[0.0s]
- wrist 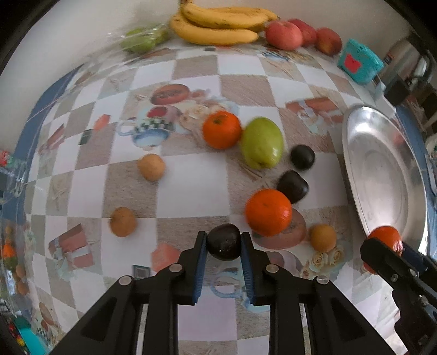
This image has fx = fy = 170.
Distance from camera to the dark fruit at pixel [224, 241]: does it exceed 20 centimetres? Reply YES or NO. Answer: NO
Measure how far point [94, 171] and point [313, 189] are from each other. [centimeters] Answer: 24.3 centimetres
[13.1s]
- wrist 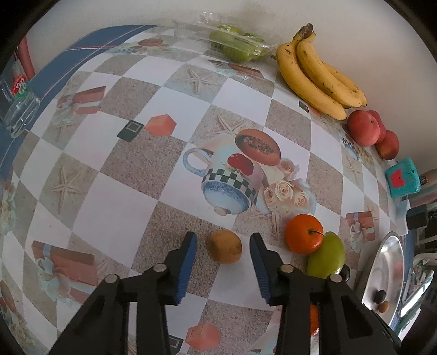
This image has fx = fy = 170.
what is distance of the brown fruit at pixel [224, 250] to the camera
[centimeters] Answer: 11.4 centimetres
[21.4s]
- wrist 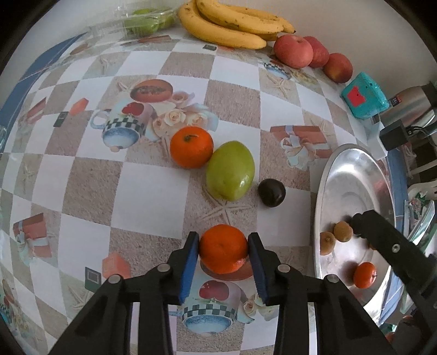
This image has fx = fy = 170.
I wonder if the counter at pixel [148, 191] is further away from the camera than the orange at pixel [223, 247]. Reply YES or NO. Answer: YES
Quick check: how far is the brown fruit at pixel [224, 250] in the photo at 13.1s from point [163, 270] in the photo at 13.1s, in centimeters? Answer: 5.0 centimetres
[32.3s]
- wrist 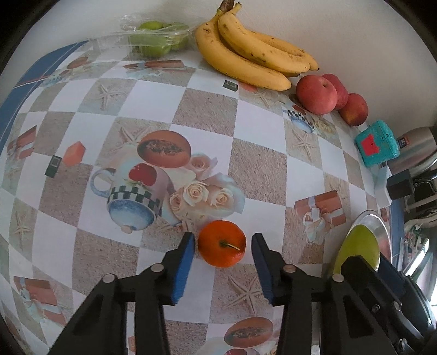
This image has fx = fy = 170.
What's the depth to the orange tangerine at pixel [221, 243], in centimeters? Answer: 11.5 centimetres
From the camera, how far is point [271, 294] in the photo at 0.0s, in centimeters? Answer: 6.5 centimetres
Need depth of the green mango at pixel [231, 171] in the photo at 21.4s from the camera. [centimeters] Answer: 12.1 centimetres
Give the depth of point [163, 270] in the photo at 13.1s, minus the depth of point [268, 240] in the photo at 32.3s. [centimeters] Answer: -8.0 centimetres
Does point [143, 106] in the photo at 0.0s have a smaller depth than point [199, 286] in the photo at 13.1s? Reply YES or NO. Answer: NO
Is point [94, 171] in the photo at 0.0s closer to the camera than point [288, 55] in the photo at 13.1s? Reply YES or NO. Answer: YES
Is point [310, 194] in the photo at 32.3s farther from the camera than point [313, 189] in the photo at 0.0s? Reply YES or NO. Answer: YES
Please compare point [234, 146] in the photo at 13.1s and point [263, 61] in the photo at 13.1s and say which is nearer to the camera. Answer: Point [234, 146] in the photo at 13.1s
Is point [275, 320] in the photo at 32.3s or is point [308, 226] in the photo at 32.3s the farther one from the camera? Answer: Point [308, 226] in the photo at 32.3s
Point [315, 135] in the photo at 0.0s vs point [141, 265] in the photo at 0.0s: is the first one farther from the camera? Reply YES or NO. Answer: YES
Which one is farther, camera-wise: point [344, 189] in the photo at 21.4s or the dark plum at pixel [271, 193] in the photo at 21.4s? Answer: Point [344, 189] in the photo at 21.4s
